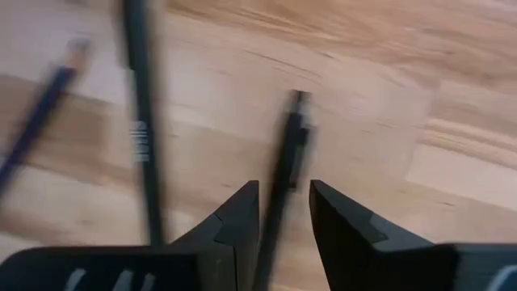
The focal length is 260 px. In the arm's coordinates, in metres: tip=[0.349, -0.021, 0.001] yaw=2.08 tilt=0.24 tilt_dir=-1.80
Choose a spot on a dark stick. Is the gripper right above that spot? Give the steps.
Dark stick: pixel (139, 68)
Going straight down, the gripper lands at: (290, 183)
Error right in the picture ≈ -0.067 m
Error up in the picture ≈ 0.050 m
Picture right, in the arm's axes = (cos(yaw), sin(yaw)) = (cos(2.08), sin(2.08)) = (-0.487, 0.873)
Picture up, in the arm's axes = (-sin(yaw), cos(yaw)) = (-0.873, -0.487)
Move = error right * picture right + error up * picture up = -0.067 * (-0.487, 0.873) + 0.050 * (-0.873, -0.487) = (-0.011, -0.083) m
Target = tip + move = (0.349, -0.021) + (-0.011, -0.083) = (0.338, -0.104) m
Length of the move = sqrt((-0.011)^2 + (-0.083)^2) = 0.084 m
Lined up (within 0.02 m)? 0.084 >= 0.02, so no
